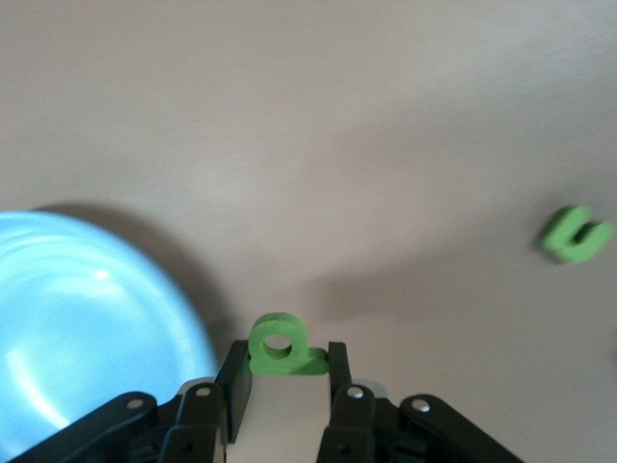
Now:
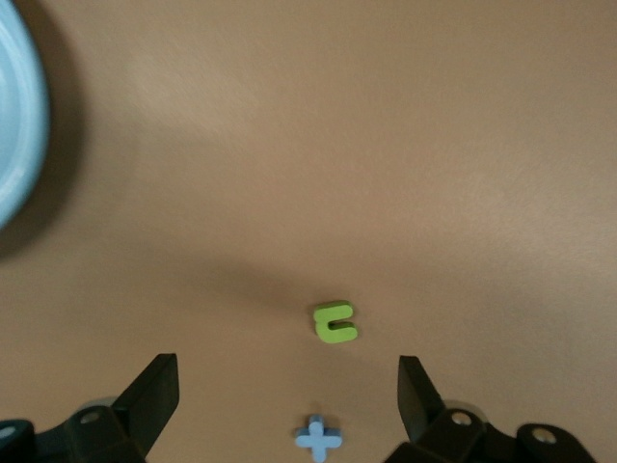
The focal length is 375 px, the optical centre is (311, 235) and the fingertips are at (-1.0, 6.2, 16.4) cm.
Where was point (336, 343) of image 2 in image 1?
[599, 252]
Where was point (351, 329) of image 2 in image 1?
[601, 226]
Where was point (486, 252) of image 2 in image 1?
out of view
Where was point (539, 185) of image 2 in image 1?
out of view
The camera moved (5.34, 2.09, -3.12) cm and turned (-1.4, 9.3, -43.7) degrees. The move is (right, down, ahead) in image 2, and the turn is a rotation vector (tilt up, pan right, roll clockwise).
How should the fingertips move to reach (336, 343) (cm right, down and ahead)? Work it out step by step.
Same point in image 1: (599, 252)
Lens distortion: small
Corrected for the turn = (599, 252) rotated by (1.4, -9.3, 43.7) degrees = (439, 397)
Shift in x = 439 - 336 = 103 px
Pixels from centre = 439 - 311 = 128 px
Depth = (focal length · move right - pixels from centre · move ahead) / shift = (375 · 5.34 - 128 · (-3.12)) / 103 = (2002.5 - (-399.36)) / 103 = 2401.86 / 103 = 23.3 cm
Right of the camera = (x - centre x) · depth / focal length = (336 - 311) · 23.3 / 375 = 1.6 cm
Down from the camera = (y - centre y) · depth / focal length = (343 - 235) · 23.3 / 375 = 6.7 cm
From the fingertips = (right, down, depth) - fingertips = (1.6, 6.7, 23.3) - (-1.0, 6.2, 16.4) = (2.6, 0.5, 6.9) cm
Between the fingers? no
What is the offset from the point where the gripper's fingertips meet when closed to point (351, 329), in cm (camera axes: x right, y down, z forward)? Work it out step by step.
Same point in image 1: (601, 226)
Lens distortion: small
Corrected for the turn = (601, 226) rotated by (1.4, -9.3, 43.7) degrees = (456, 381)
Shift in x = 456 - 351 = 105 px
Pixels from centre = 456 - 311 = 145 px
Depth = (focal length · move right - pixels from centre · move ahead) / shift = (375 · 5.34 - 145 · (-3.12)) / 105 = (2002.5 - (-452.4)) / 105 = 2454.9 / 105 = 23.4 cm
Right of the camera = (x - centre x) · depth / focal length = (351 - 311) · 23.4 / 375 = 2.5 cm
Down from the camera = (y - centre y) · depth / focal length = (329 - 235) · 23.4 / 375 = 5.9 cm
From the fingertips = (right, down, depth) - fingertips = (2.5, 5.9, 23.4) - (-1.0, 6.2, 16.4) = (3.5, -0.3, 7.0) cm
Between the fingers? no
